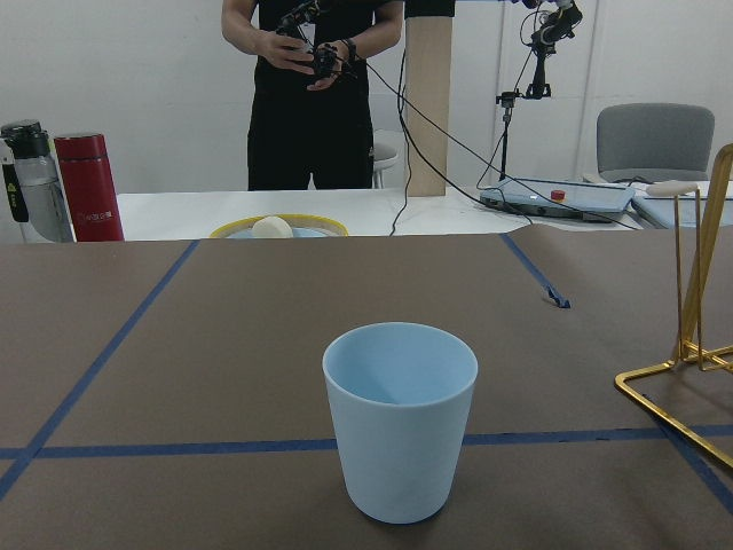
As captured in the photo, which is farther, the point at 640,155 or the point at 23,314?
the point at 640,155

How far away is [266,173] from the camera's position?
1640mm

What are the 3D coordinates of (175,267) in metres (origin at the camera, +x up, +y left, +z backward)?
(0.011, 0.220, -0.614)

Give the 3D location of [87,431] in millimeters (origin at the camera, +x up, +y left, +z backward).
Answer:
(-102, 185, -351)

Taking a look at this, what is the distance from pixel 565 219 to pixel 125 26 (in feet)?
6.832

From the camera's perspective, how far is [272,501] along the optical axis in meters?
0.295

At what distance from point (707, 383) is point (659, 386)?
3.7 centimetres

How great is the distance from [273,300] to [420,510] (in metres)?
0.300

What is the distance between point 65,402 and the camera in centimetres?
38.1

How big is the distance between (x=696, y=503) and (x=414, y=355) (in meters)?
0.172

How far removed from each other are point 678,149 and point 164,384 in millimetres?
2280

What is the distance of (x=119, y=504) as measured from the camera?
11.56 inches

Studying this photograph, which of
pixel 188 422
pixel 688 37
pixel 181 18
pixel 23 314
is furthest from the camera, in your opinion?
pixel 688 37

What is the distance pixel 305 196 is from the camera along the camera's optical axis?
1.319 metres

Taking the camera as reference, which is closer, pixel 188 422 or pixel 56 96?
pixel 188 422

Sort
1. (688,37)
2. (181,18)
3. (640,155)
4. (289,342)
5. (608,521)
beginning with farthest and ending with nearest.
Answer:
(688,37), (181,18), (640,155), (289,342), (608,521)

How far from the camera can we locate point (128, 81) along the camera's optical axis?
235.7 centimetres

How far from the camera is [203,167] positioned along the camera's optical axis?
253.9cm

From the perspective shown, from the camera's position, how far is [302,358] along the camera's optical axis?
1.414ft

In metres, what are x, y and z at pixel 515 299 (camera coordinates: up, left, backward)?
(-0.022, -0.146, -0.522)

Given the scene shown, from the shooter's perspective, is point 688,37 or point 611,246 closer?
point 611,246

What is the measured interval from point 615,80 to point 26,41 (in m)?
2.644

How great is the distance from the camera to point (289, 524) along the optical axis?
0.918 ft
